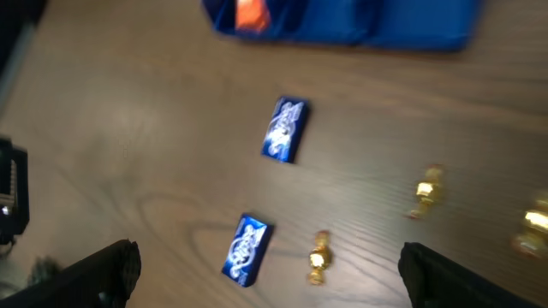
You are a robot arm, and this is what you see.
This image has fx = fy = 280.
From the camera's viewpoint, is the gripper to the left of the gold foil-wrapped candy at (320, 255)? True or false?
true
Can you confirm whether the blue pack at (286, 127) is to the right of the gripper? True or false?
true
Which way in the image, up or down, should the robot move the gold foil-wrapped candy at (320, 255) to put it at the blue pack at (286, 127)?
up
